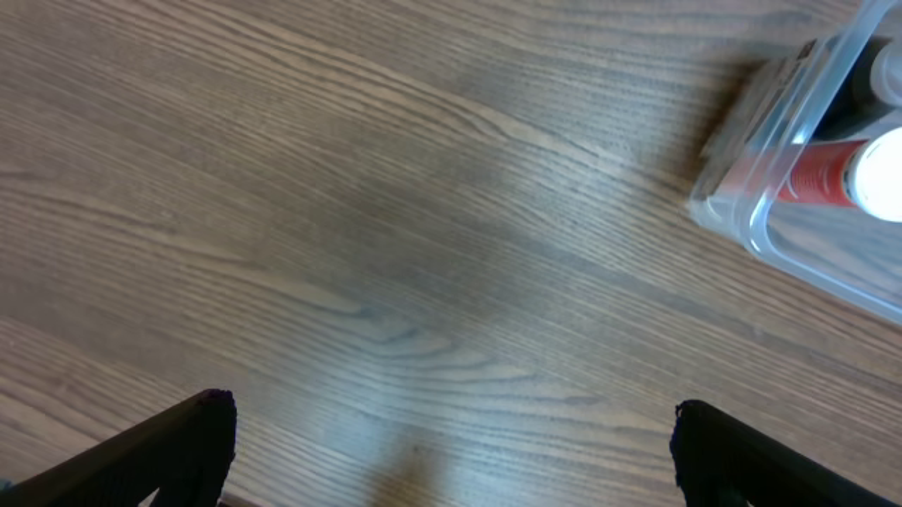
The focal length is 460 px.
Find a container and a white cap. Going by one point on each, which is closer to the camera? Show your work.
Container: pixel (832, 241), depth ≈ 30.2 cm
White cap: pixel (875, 166), depth ≈ 16.3 cm
Compare the depths: 16.3 < 30.2
Answer: white cap
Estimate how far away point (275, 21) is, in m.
0.303
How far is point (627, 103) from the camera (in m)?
0.296
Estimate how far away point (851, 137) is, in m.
0.238
